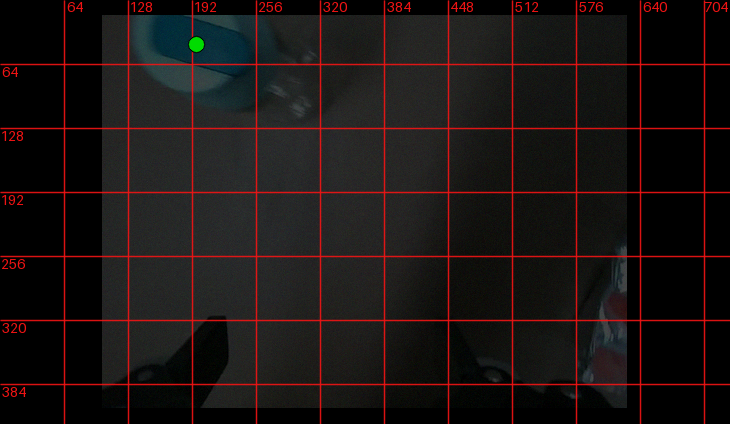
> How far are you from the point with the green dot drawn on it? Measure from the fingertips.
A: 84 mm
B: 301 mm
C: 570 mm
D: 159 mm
D
